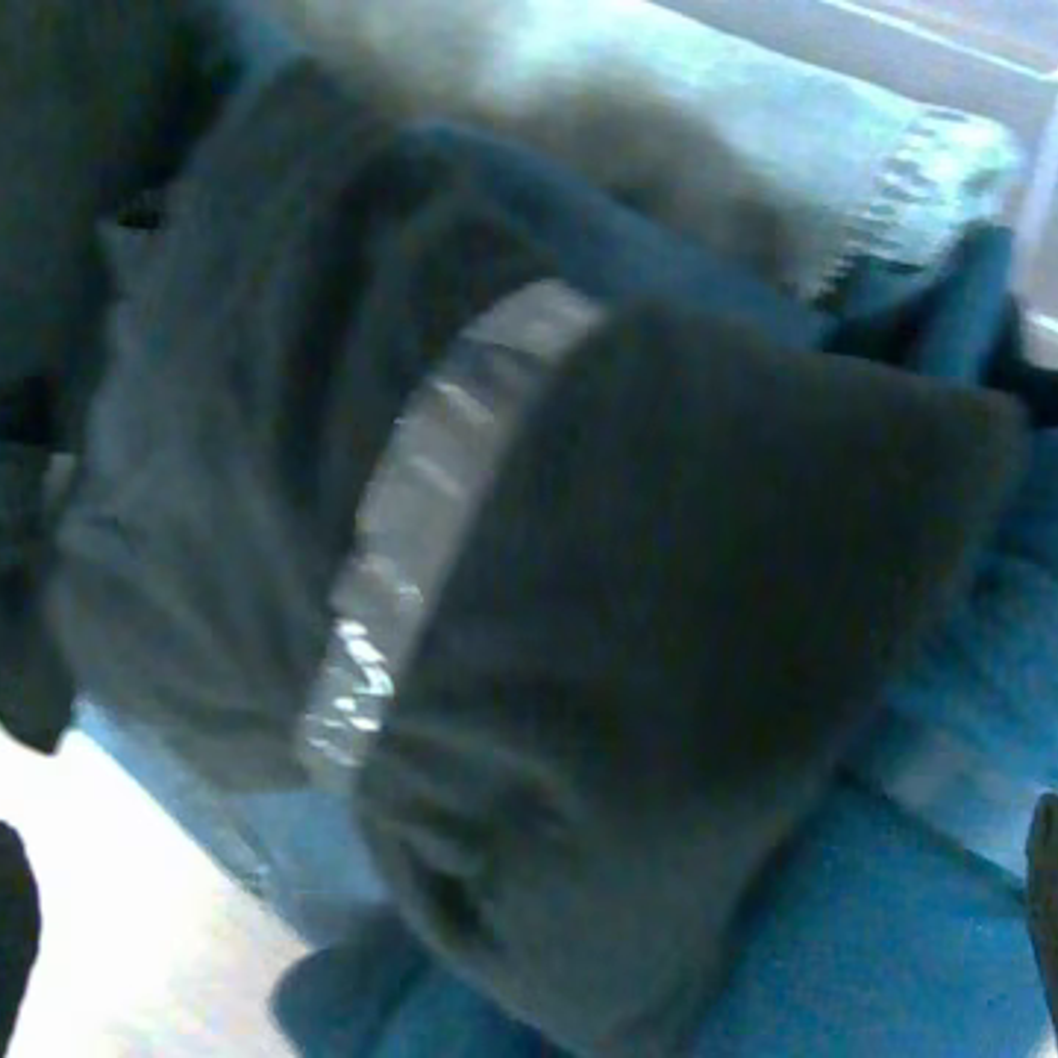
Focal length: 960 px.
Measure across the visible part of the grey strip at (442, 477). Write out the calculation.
Physical span ≈ 9.1 cm
Endpoints: (300, 741), (548, 280)
Span in pixels = √((548 − 300)² + (741 − 280)²) = 523 px
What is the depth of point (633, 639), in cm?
13.3
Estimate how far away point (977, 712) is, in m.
0.13
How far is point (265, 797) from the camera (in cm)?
21.4
